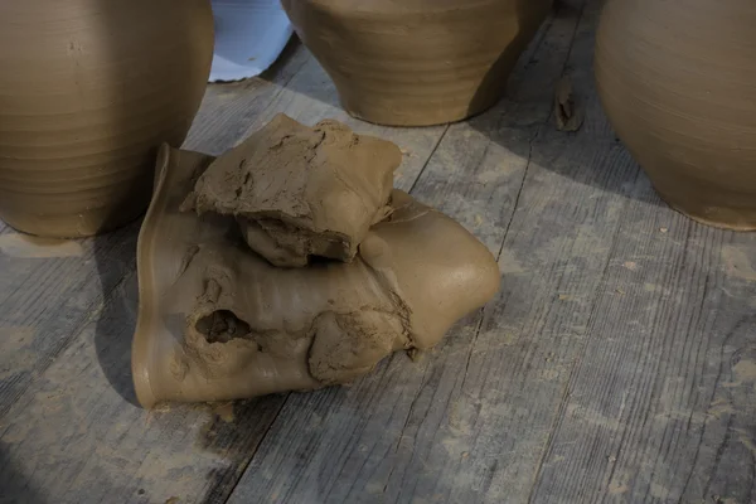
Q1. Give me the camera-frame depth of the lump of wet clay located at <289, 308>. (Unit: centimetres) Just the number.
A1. 75.7

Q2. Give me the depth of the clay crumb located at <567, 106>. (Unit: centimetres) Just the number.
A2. 103.2

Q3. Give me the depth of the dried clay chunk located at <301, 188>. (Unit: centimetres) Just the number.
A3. 74.2

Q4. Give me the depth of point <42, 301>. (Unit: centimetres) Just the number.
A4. 84.8

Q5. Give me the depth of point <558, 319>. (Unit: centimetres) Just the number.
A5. 81.7

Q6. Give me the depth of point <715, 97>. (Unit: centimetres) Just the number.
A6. 79.9

